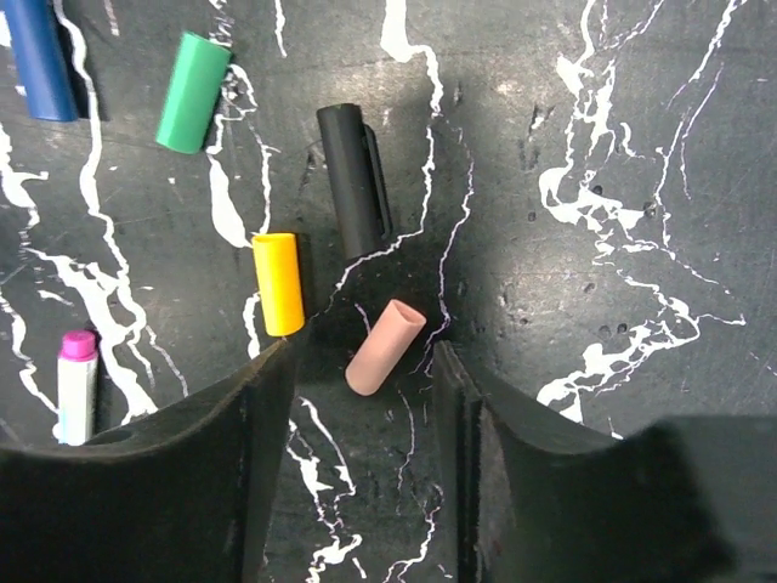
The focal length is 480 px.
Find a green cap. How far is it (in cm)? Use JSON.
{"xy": [203, 60], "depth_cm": 12.4}
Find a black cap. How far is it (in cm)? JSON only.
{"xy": [352, 154], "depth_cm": 12.9}
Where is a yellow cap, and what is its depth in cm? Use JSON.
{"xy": [276, 260], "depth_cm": 14.1}
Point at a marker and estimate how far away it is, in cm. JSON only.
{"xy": [77, 367], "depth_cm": 16.0}
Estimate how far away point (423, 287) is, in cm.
14.9
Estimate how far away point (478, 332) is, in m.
0.15
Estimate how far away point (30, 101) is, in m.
0.13
